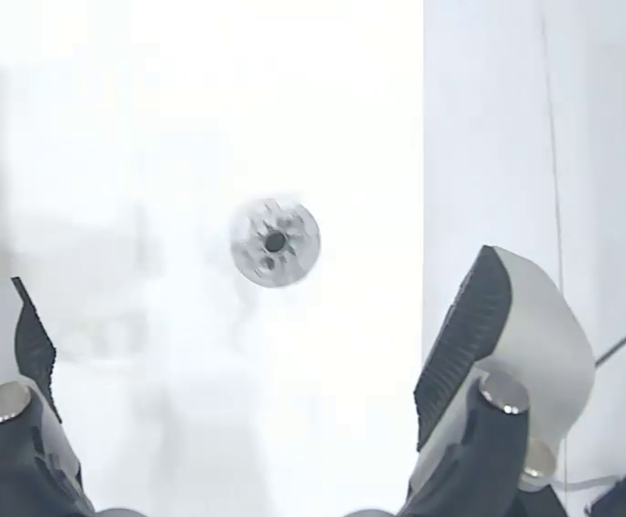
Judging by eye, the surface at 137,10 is 31.0 centimeters from the camera.
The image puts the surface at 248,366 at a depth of 35.0 centimeters.
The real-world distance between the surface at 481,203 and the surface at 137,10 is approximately 78.5 centimeters.
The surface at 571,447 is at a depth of 99.7 centimeters.
